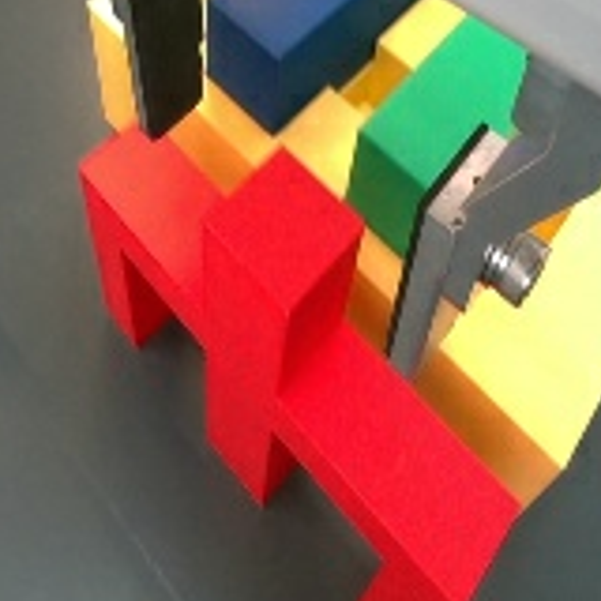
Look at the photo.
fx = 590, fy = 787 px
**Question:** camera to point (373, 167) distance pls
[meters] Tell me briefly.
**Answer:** Along the camera's viewing axis, point (373, 167) is 0.200 meters out.

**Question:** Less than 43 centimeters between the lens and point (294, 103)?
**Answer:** Yes.

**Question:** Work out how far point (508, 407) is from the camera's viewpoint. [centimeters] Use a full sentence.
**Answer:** Seen from the camera, point (508, 407) lies at a depth of 18.8 centimeters.

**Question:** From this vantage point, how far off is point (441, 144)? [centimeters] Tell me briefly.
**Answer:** Along the camera's viewing axis, point (441, 144) is 19.7 centimeters out.

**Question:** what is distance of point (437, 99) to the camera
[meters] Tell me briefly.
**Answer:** Point (437, 99) is at a depth of 0.207 meters.

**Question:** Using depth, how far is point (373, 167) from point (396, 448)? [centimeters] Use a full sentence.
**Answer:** The vector from point (373, 167) to point (396, 448) has a length of 7.4 centimeters.

